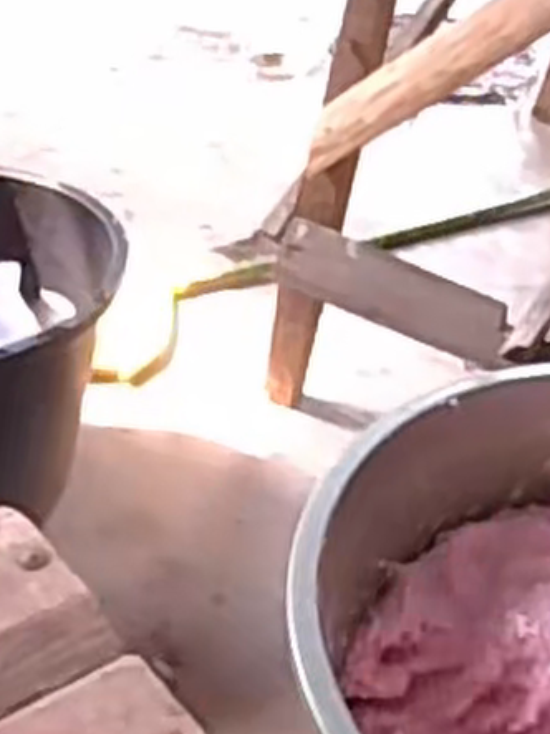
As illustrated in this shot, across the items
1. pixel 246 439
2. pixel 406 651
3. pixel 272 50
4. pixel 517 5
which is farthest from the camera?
pixel 272 50

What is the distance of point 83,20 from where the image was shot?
2.163 m

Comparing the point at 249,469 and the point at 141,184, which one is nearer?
the point at 249,469

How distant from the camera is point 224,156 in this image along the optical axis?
1768 mm

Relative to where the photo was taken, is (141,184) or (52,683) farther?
(141,184)

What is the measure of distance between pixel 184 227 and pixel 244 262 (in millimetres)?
128

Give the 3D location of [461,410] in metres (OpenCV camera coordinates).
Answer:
(0.115, 0.026, 0.785)

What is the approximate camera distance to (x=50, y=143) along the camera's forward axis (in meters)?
1.775

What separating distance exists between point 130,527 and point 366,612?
1.396 feet

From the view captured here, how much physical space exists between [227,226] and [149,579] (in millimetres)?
623

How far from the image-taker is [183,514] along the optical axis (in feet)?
3.874

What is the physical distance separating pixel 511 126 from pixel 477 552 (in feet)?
3.956

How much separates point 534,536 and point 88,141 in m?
1.144

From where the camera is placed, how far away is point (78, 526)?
1.164 metres

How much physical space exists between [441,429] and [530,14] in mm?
357

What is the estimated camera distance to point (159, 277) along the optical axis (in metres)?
1.478

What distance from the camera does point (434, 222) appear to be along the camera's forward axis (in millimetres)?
1596

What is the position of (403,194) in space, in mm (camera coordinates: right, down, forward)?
(173, -233, 1704)

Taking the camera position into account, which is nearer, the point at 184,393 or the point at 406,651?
the point at 406,651

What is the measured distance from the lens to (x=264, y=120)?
1856 mm

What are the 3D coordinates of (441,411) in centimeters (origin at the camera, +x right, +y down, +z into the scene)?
(10.1, 2.7, 77.6)

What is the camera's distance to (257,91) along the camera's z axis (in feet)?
6.375

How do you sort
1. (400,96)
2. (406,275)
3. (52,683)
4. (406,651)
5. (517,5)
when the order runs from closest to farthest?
(52,683), (406,651), (517,5), (400,96), (406,275)
